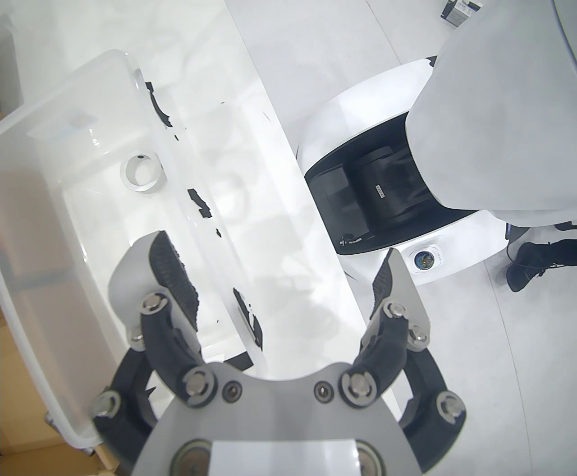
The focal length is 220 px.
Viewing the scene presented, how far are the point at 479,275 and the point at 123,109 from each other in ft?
4.122

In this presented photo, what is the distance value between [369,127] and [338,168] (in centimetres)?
14.2

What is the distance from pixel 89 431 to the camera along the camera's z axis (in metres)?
0.175

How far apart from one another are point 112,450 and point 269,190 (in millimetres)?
235

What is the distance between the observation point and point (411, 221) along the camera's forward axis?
613mm

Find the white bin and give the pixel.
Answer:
[45,104]

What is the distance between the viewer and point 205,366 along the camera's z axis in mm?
63

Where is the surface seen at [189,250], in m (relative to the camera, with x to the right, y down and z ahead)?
(-0.110, 0.013, 0.258)

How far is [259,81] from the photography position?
25.2 cm

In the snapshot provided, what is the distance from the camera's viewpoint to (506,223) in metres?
0.538

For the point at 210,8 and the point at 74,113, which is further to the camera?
the point at 210,8

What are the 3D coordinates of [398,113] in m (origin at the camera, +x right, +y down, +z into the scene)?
(0.306, -0.326, 0.540)

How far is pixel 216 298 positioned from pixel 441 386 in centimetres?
23.2

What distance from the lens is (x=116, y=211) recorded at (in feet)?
0.839

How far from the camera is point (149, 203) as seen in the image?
256 mm

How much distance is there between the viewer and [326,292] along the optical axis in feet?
0.845

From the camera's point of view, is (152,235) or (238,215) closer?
(152,235)

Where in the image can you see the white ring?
(155, 179)
